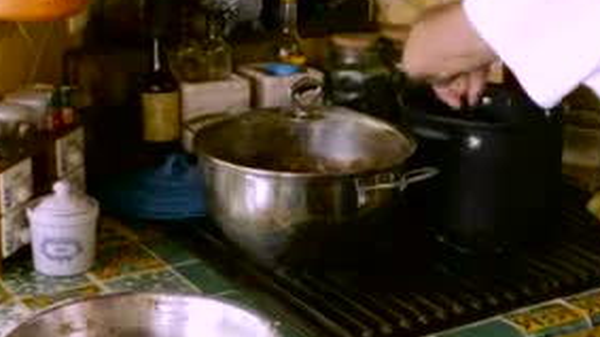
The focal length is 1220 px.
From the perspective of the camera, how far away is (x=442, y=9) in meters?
1.33

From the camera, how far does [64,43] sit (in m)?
2.10

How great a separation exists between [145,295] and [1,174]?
0.35 metres

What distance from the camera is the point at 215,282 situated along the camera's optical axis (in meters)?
1.70

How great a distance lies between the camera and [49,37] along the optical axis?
2044 mm

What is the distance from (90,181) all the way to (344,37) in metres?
0.55

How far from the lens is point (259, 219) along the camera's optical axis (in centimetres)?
167

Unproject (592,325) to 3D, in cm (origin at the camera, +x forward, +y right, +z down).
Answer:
(166, 40, 21)

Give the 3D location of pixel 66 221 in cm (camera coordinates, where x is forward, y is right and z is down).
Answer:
(166, -32, 7)

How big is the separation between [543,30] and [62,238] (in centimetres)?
78

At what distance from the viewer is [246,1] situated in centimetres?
226

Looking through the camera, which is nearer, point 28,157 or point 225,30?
point 28,157

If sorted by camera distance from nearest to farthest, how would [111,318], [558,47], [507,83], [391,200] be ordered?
1. [558,47]
2. [111,318]
3. [391,200]
4. [507,83]

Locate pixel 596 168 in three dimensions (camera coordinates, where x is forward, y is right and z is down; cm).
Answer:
(227, 56, 0)

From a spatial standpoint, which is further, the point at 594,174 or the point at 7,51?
the point at 594,174

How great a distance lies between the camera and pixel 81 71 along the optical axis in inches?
82.0

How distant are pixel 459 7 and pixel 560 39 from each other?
14 cm

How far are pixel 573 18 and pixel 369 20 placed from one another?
123 cm

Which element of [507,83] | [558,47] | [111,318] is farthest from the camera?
[507,83]

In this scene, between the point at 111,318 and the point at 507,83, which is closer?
the point at 111,318

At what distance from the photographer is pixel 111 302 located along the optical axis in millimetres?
1415

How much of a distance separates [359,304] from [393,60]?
753 millimetres

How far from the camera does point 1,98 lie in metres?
1.87
